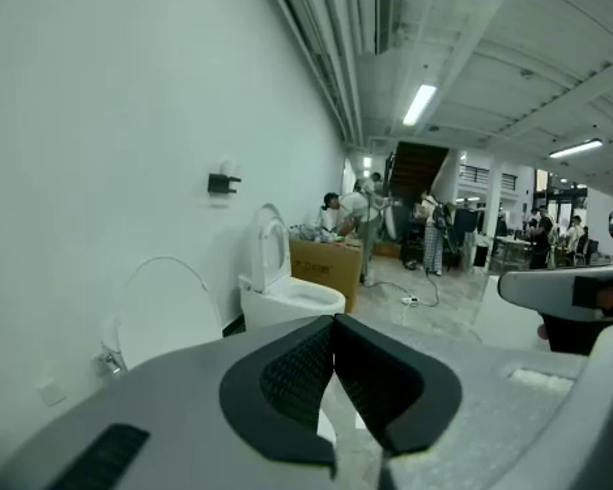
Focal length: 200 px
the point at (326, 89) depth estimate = 6.7 ft.
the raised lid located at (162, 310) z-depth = 1.8 ft.
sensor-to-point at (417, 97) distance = 5.9 ft.
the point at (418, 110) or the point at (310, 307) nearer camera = The point at (310, 307).
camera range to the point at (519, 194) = 9.6 ft.
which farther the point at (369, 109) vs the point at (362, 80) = The point at (369, 109).
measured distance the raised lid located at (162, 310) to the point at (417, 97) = 9.8 ft.
